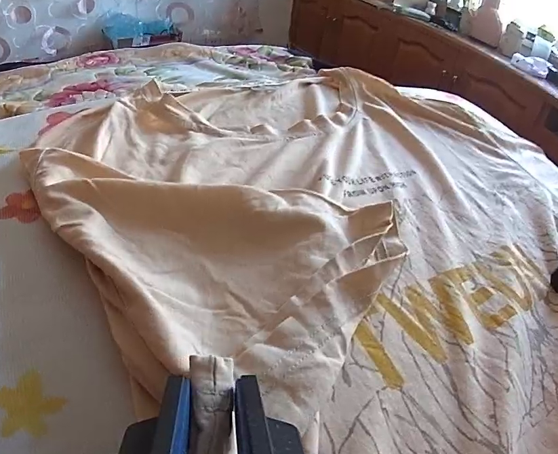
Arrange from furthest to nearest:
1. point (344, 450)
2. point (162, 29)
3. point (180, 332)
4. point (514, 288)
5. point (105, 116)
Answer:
point (162, 29)
point (105, 116)
point (514, 288)
point (180, 332)
point (344, 450)

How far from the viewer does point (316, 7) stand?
1.930 m

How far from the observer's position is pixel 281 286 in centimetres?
19.0

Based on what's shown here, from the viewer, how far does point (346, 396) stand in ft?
0.499

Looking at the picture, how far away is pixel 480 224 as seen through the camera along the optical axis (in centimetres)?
26.9

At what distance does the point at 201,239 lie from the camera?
0.706ft

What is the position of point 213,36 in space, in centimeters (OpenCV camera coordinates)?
(-29.3, -97.5, 195.4)

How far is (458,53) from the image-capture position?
4.387 ft

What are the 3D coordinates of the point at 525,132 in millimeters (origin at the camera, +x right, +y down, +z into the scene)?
(820, -334, 1190)

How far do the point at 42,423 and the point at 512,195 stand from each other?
1.186ft

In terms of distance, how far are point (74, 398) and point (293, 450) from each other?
93mm

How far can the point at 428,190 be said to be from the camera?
0.939ft

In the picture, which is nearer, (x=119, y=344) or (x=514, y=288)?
(x=119, y=344)

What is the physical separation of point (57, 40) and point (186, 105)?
5.726ft

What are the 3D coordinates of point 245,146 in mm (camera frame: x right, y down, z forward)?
(-22, -55, 283)

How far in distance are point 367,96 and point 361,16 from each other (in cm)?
156.7

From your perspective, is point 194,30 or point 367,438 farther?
point 194,30

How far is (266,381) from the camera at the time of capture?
14.0 centimetres

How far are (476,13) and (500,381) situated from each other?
1786mm

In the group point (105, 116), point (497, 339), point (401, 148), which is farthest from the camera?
point (401, 148)

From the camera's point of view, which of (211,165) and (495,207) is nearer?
(211,165)

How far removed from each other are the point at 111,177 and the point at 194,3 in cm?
192.7

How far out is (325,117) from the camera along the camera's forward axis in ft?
1.079
